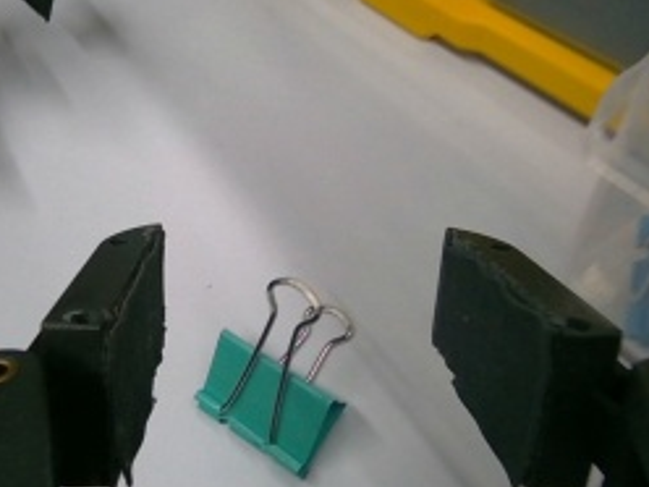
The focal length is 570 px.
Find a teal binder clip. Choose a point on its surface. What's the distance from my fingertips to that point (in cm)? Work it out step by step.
Where the fingertips would meet: pixel (290, 258), depth ≈ 11.2 cm
Teal binder clip: pixel (268, 401), depth ≈ 17.2 cm
Forward = object depth - fingertip depth = 17.2 - 11.2 = 6.0 cm
Right of the fingertips ≈ -0.2 cm
Down from the fingertips ≈ 4.7 cm
Distance = √(forward² + right² + down²) = √(6.0² + (-0.2)² + 4.7²) = 7.6 cm
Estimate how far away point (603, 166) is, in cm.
10.8
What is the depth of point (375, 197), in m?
0.227
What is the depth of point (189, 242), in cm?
23.2
